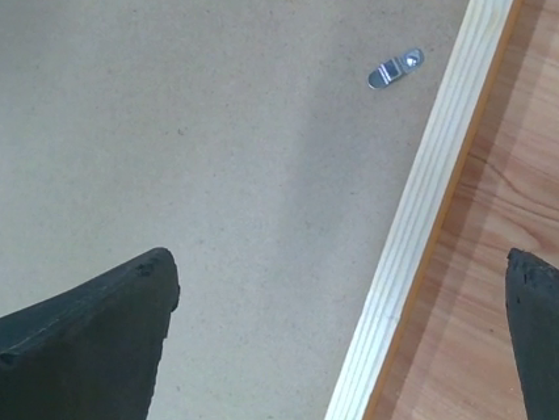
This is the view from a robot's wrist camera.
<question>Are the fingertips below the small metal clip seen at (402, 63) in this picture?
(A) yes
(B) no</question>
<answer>A</answer>
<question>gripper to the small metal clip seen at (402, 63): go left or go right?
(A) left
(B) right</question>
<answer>B</answer>
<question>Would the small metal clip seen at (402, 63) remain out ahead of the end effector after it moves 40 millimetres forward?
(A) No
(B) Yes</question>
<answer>B</answer>
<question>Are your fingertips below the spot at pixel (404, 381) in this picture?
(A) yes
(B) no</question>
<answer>B</answer>
